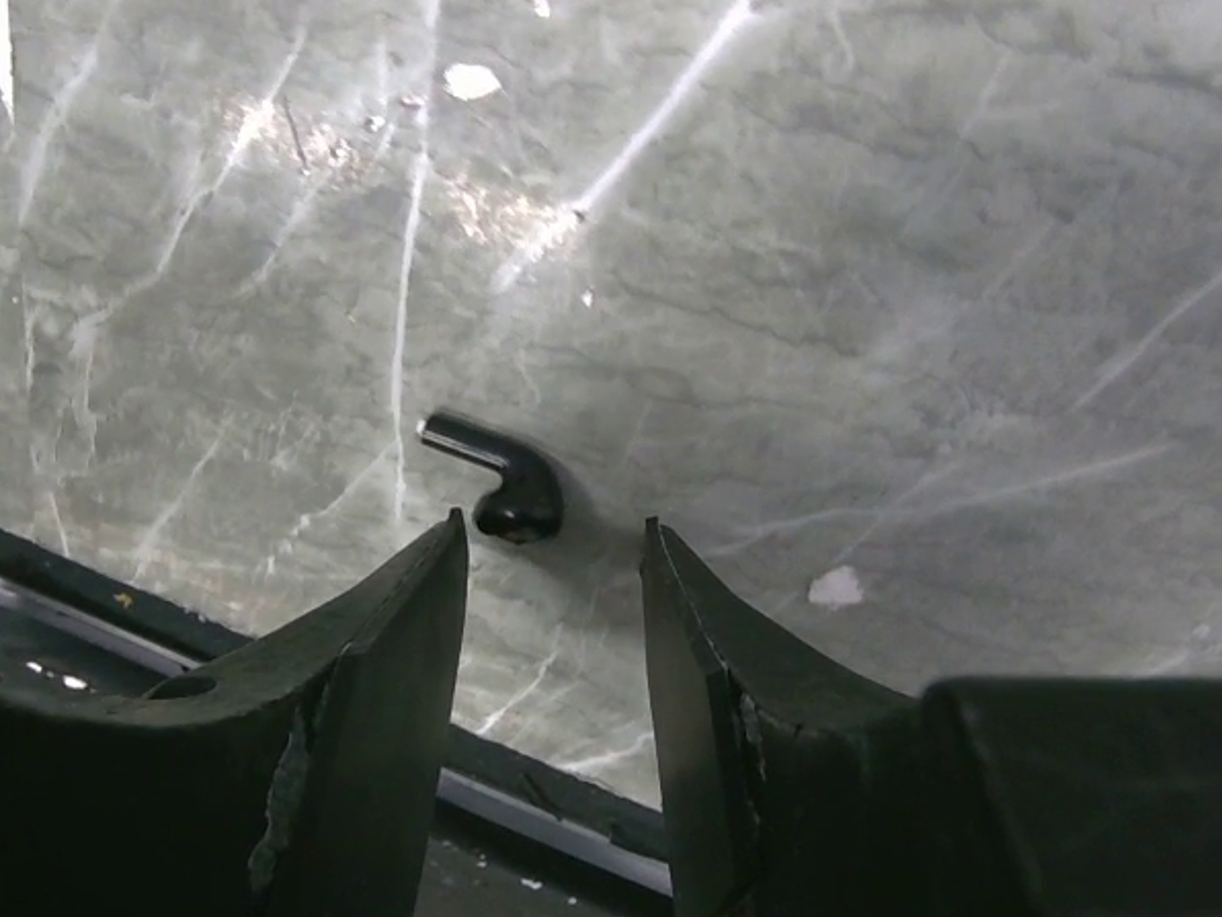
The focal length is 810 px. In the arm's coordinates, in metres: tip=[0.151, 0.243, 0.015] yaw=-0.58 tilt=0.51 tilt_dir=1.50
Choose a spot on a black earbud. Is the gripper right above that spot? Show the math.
Black earbud: pixel (521, 511)
Where the gripper would land: (558, 530)
Error right in the image: about -0.006 m
Error up in the image: about 0.004 m
Image right, in the arm's axes = (cos(yaw), sin(yaw)) = (cos(-0.58), sin(-0.58)) = (0.836, -0.548)
Image up, in the arm's axes = (-sin(yaw), cos(yaw)) = (0.548, 0.836)
Move = error right * image right + error up * image up = -0.006 * (0.836, -0.548) + 0.004 * (0.548, 0.836) = (-0.003, 0.007) m
Goal = tip + move = (0.151, 0.243) + (-0.003, 0.007) = (0.148, 0.250) m
Distance to move = sqrt((-0.003)^2 + 0.007^2) = 0.008 m
Lined up (within 0.02 m)? 0.008 < 0.02, so yes
